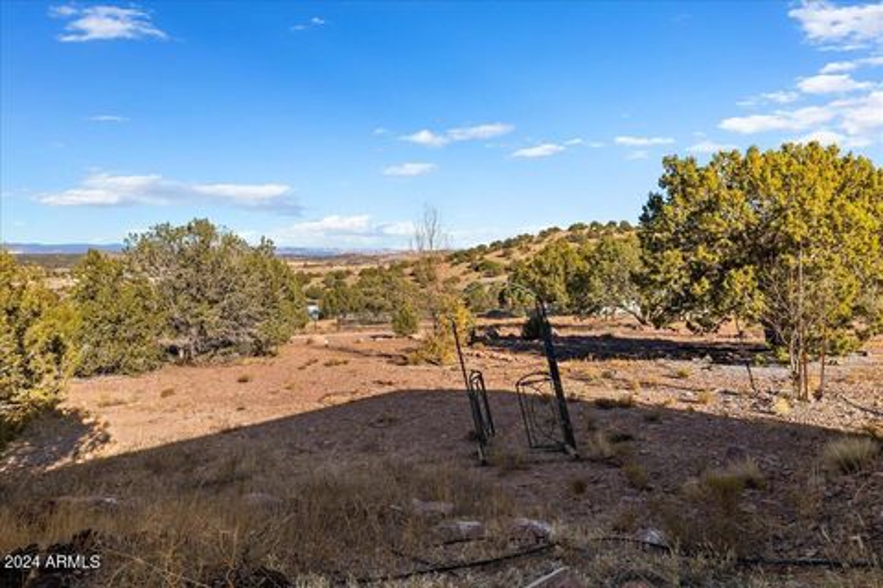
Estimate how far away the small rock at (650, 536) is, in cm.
627.0
